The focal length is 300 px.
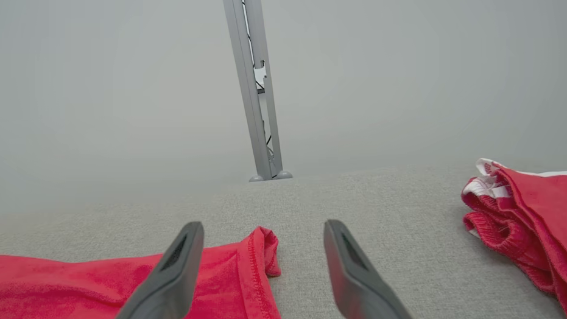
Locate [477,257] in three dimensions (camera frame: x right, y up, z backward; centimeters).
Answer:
(16.6, -8.4, -25.8)

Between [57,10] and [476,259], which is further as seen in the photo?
[57,10]

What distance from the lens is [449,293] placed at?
0.226m

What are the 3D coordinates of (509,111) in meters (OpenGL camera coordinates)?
(0.496, 0.103, -0.710)

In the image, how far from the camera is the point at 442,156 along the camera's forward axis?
75.4cm

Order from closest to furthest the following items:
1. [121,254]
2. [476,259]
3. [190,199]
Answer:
[476,259], [121,254], [190,199]

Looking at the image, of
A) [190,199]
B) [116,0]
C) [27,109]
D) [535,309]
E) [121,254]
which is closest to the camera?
[535,309]

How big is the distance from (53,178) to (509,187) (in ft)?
3.182

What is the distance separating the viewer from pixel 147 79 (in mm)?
682

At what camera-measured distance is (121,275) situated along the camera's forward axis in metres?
0.223

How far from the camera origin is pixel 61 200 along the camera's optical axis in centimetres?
79.8

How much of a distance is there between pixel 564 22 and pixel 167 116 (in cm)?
84.0

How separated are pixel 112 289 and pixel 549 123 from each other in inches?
35.59

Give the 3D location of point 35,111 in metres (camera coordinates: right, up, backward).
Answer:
(-0.611, 0.122, -0.705)

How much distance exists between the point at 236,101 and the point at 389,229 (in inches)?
19.59

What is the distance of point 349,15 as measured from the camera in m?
0.644

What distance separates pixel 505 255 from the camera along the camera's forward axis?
0.247m

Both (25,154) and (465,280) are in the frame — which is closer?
(465,280)

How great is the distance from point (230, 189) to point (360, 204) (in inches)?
7.40

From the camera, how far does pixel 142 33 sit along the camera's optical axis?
0.649m

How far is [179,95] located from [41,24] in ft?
1.054

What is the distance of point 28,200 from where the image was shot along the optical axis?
2.633ft
